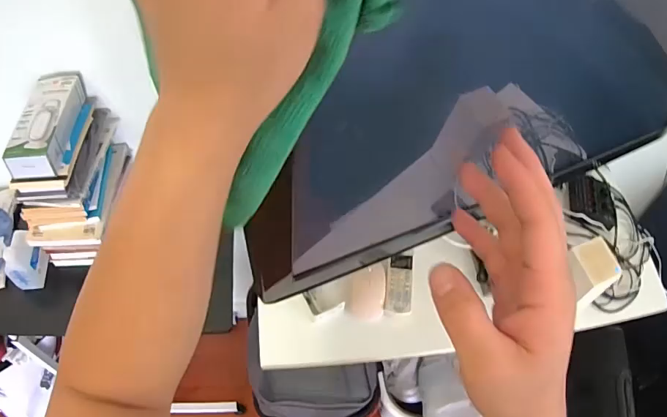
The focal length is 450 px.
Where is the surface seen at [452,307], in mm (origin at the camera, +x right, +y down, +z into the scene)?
(57, 48, 209)

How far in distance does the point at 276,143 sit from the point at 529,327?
166mm

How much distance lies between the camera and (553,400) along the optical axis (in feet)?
0.678

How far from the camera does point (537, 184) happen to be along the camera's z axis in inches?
8.27

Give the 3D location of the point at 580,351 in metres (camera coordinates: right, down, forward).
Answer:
(0.555, 0.320, 0.867)

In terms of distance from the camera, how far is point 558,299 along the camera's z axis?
0.195 m

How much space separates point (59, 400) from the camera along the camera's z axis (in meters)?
0.245

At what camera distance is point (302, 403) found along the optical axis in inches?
38.34

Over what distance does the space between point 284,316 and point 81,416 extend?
0.498 meters

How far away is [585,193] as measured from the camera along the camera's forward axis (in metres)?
0.887

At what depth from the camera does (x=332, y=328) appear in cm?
71.7

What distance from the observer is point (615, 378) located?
829 mm

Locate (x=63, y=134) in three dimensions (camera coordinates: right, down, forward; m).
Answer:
(-0.481, -0.135, 0.689)

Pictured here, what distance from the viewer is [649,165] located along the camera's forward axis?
3.267 feet
